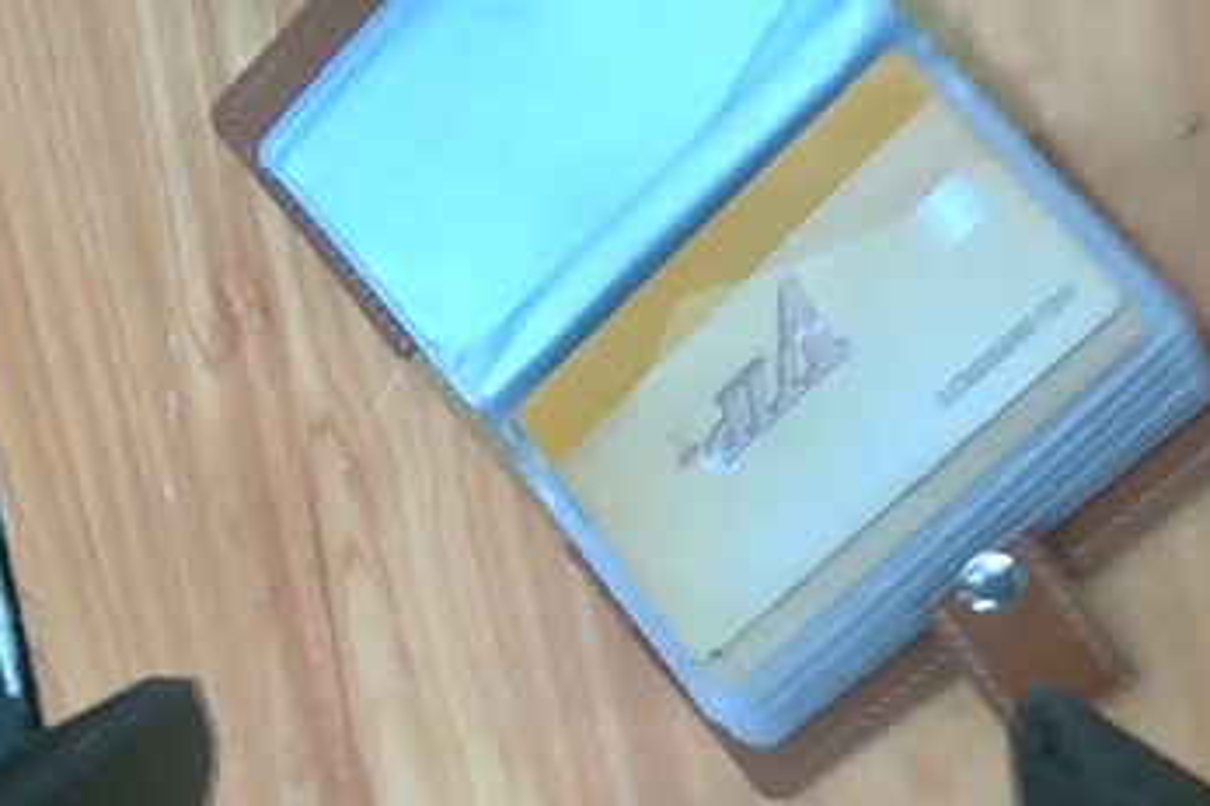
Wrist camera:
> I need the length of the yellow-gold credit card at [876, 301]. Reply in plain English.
The longest measurement of the yellow-gold credit card at [876, 301] is around 3.3 inches.
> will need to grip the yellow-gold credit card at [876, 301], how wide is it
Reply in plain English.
The yellow-gold credit card at [876, 301] is approximately 2.2 inches in width.
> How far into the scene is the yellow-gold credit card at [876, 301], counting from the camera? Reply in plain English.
The depth at the yellow-gold credit card at [876, 301] is 9.0 inches.
